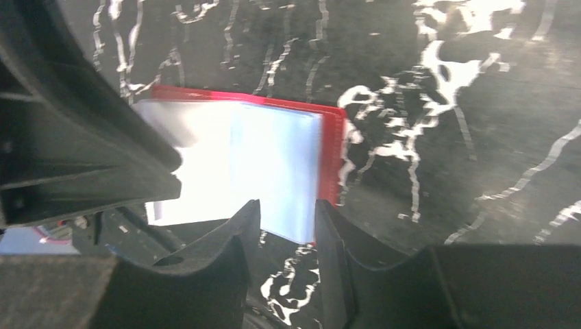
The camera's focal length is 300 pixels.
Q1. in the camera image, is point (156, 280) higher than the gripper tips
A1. no

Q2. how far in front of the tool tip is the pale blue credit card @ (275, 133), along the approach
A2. approximately 2.5 inches

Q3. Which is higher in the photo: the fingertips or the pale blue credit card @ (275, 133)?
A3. the pale blue credit card @ (275, 133)

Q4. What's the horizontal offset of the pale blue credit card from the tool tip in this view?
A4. 0.3 inches left

